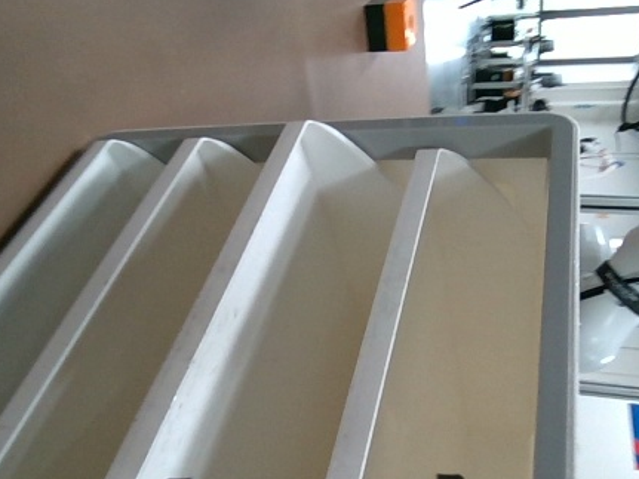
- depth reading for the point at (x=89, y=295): 25.9 cm
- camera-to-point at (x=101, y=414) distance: 23.9 cm
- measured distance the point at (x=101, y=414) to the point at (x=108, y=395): 0.9 cm
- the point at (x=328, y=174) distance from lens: 31.1 cm
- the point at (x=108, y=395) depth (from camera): 24.4 cm
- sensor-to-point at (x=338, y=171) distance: 31.0 cm
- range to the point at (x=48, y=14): 34.3 cm
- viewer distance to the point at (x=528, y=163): 28.3 cm
